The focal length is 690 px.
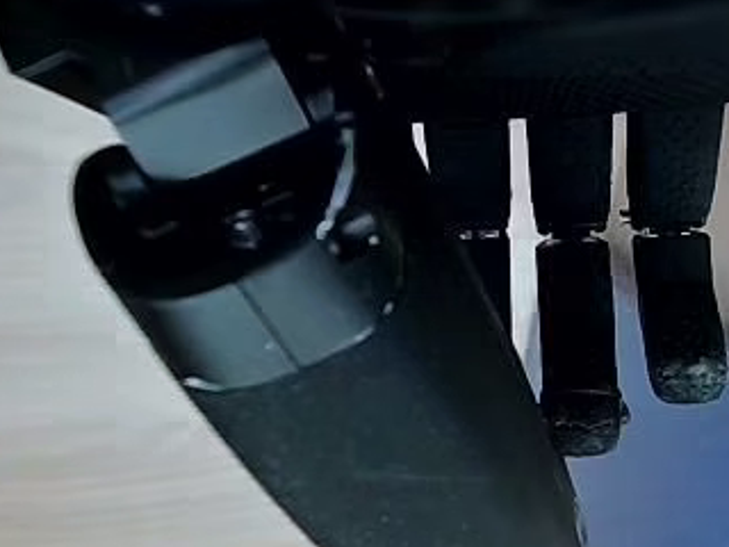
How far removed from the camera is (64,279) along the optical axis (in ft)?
1.13

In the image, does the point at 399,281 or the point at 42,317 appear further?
the point at 42,317

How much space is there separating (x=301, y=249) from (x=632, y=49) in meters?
0.03

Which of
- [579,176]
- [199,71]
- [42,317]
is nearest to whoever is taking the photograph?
[199,71]

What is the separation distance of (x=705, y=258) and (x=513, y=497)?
0.08 metres

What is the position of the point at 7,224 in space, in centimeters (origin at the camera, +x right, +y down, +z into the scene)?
(-15.4, -2.1, 33.3)

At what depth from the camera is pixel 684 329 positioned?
0.412 feet

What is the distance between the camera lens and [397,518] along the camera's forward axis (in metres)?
0.07

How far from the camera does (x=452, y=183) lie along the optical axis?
142 mm

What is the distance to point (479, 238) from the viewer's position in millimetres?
146

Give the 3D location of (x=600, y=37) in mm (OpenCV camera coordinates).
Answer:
(20, -20, 57)

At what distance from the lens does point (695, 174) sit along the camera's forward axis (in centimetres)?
12.9

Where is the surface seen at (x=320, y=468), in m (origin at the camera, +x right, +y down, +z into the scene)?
(-0.004, 0.019, 0.068)

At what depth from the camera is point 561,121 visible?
130mm

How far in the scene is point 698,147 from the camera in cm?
12.6

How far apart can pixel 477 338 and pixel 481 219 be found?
81 millimetres

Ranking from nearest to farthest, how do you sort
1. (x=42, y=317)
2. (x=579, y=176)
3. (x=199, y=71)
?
1. (x=199, y=71)
2. (x=579, y=176)
3. (x=42, y=317)

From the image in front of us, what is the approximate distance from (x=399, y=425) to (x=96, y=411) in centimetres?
33.9

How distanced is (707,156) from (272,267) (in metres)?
0.11

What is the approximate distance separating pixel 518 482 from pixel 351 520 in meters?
0.02

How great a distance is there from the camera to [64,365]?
14.16 inches

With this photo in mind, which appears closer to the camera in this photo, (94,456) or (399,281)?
(399,281)
